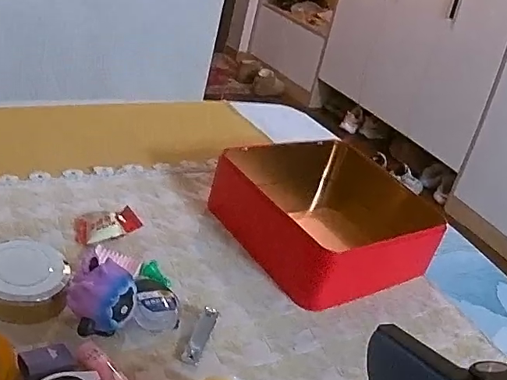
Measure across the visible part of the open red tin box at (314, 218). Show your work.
Real size ≈ 22.3 cm
Endpoints: (223, 153), (403, 282)
Size in pixels = √((403 − 223)² + (282 − 153)²) = 221 px
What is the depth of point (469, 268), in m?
0.598
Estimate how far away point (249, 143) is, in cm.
75.8
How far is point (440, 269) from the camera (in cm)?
58.9
